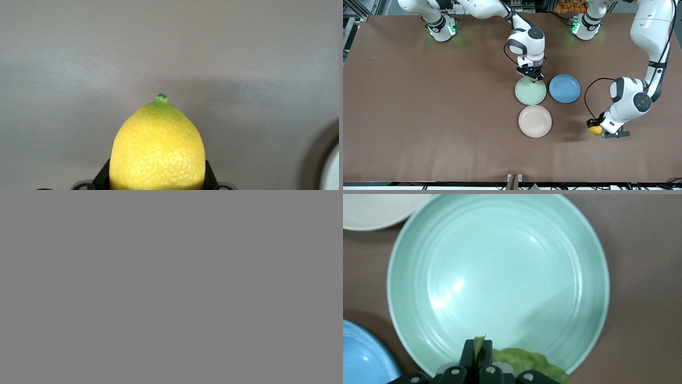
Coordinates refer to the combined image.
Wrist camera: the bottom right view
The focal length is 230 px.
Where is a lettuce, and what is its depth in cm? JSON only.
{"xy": [530, 361], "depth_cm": 15.3}
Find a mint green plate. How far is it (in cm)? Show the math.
Location: (498, 272)
Edges: (387, 275), (607, 273)
Apparent size = sqrt((607 - 387)^2 + (275 - 273)^2) = 220 px
Physical size: about 19.3 cm
Distance from the camera = focal length * physical size / apparent size = 230 * 19.3 / 220 = 20.2 cm
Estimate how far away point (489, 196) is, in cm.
21.0
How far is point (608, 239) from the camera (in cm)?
20.8
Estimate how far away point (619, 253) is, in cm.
20.5
